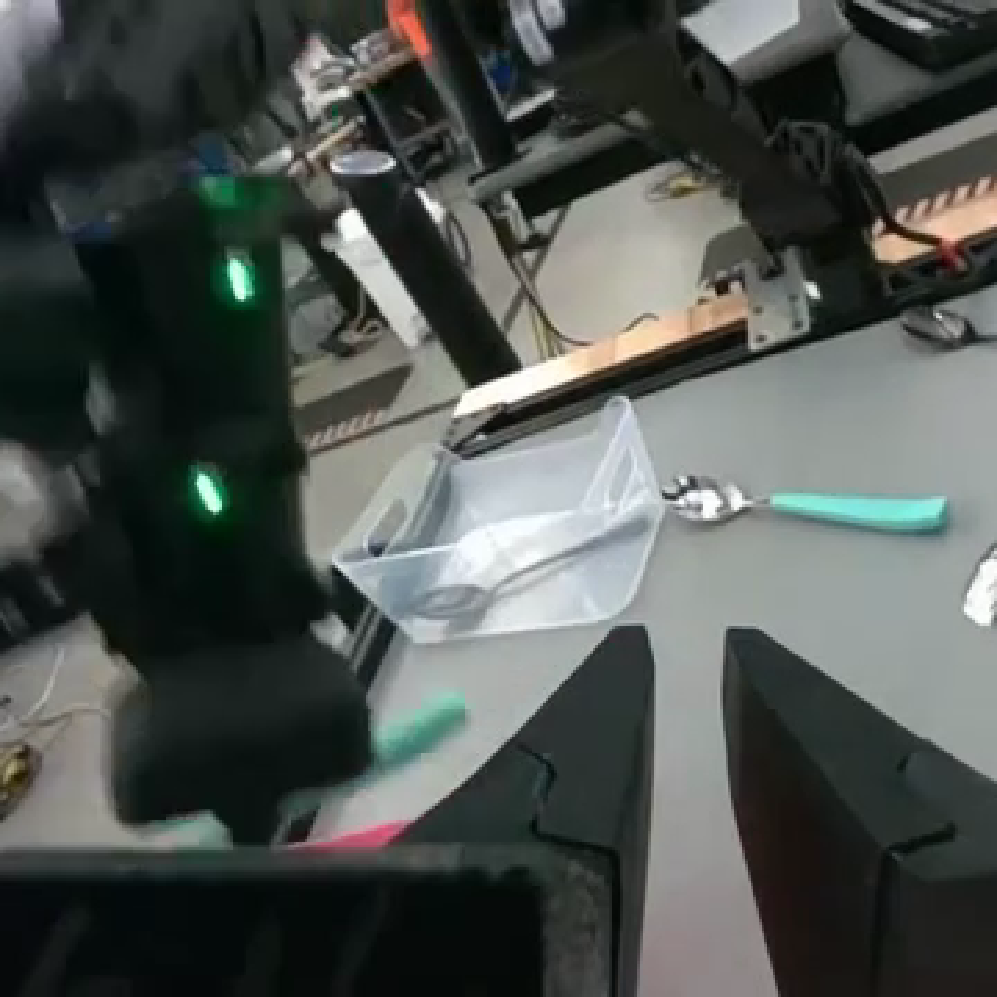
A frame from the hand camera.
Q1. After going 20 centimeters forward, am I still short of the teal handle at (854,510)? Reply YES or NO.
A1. YES

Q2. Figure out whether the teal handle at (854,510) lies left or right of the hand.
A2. right

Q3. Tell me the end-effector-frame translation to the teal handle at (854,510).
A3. 13.1 centimeters right / 12.3 centimeters down / 38.8 centimeters forward

